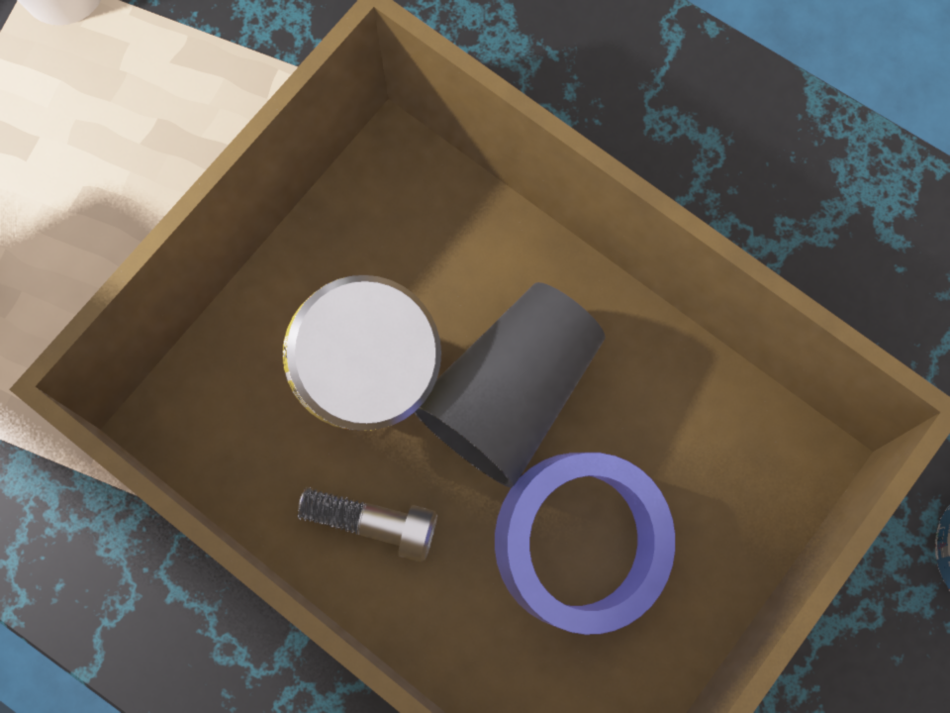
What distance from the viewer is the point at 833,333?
667 millimetres

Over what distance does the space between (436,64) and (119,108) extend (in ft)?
0.781

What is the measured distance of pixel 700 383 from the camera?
0.781m

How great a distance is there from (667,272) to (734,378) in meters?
0.084

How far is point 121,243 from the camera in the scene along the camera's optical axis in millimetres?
809

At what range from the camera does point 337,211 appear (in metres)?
0.810

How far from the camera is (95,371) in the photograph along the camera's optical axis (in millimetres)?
715

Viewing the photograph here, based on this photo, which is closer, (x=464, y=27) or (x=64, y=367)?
(x=64, y=367)

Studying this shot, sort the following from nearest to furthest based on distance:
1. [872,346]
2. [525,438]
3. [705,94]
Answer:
[872,346]
[525,438]
[705,94]

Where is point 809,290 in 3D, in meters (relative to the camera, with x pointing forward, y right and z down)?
(0.801, 0.213, -0.042)

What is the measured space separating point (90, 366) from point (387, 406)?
0.555ft

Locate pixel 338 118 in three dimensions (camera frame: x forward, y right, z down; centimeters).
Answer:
(77.9, -8.4, -14.7)

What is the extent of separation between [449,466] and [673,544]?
142 millimetres

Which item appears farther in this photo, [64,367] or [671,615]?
[671,615]

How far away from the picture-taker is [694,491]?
76.4cm

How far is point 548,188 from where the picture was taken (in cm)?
76.9

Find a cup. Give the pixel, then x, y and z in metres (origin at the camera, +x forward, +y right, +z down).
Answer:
(513, 382), at (0.708, 0.021, 0.015)

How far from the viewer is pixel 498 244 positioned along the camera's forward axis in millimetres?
804

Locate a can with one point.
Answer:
(362, 353)
